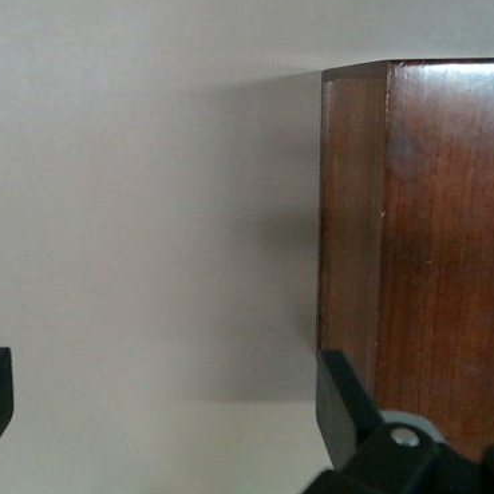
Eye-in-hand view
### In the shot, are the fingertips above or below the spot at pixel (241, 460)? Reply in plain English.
In the shot, the fingertips are above the spot at pixel (241, 460).

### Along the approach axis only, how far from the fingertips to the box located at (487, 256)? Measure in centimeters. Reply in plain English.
The remaining forward travel before the fingers are even with the box located at (487, 256) is 23.0 centimeters.

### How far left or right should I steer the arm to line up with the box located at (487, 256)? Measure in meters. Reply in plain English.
For the fingers to line up with the box located at (487, 256), the hand should shift 0.233 meters right.

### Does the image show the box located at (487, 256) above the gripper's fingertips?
Yes.

